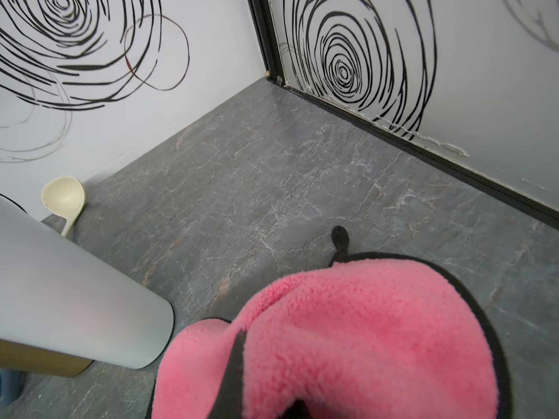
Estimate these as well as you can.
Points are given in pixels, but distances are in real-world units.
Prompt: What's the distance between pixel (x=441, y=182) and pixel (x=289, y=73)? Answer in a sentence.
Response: Measured in 3D, the distance from pixel (x=441, y=182) to pixel (x=289, y=73) is 41.5 cm.

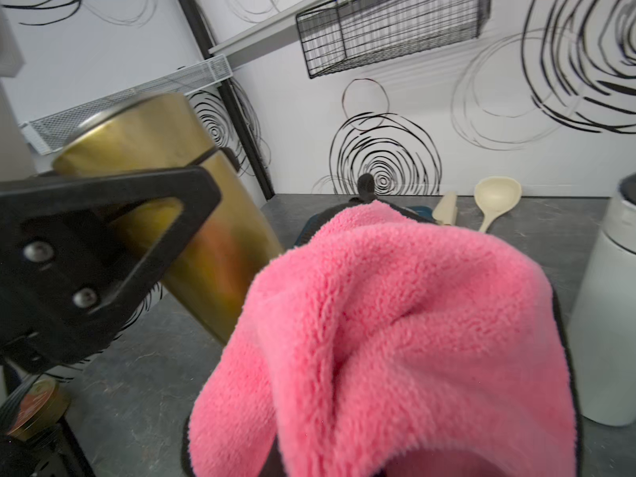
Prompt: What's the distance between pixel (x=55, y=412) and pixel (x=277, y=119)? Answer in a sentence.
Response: Measured in 3D, the distance from pixel (x=55, y=412) to pixel (x=277, y=119) is 78.0 cm.

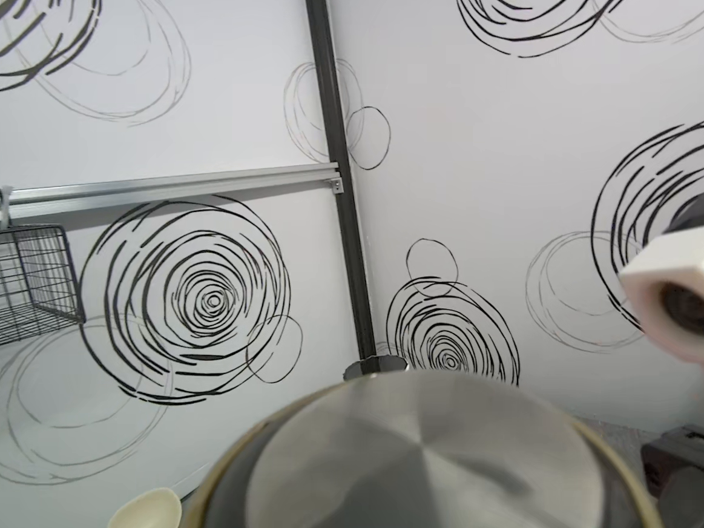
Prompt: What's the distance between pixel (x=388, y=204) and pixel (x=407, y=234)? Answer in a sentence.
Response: Measured in 3D, the distance from pixel (x=388, y=204) to pixel (x=407, y=234) is 7.1 cm.

